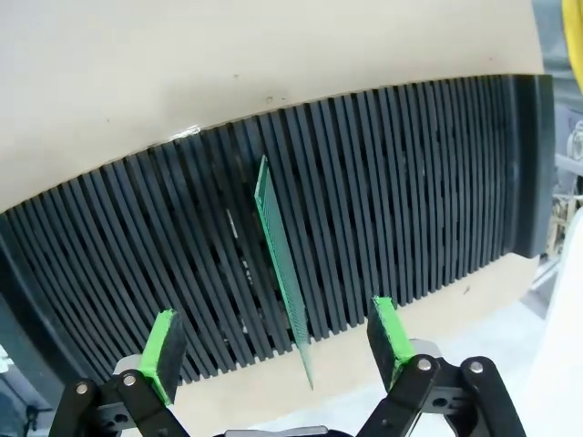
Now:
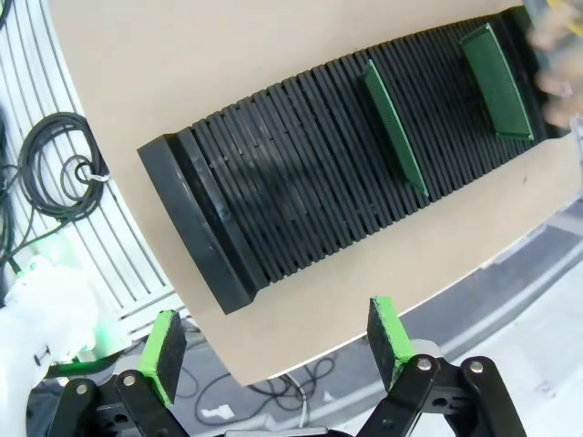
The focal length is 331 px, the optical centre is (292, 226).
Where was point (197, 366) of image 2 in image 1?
hidden
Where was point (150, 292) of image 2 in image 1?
hidden
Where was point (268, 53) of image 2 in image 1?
[123, 93]
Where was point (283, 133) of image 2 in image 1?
[124, 241]
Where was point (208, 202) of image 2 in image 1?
[33, 319]
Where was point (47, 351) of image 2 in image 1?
out of view
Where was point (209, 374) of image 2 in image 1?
hidden
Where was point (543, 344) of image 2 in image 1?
hidden
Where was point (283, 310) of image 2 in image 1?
hidden
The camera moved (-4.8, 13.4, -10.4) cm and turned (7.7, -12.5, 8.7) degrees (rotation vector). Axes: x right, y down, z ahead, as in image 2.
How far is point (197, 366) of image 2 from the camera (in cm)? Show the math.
In image 1: hidden, so can't triangulate
Depth by eye ≈ 132.8 cm
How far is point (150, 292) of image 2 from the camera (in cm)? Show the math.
In image 1: hidden, so can't triangulate
Depth by eye ≈ 48.6 cm
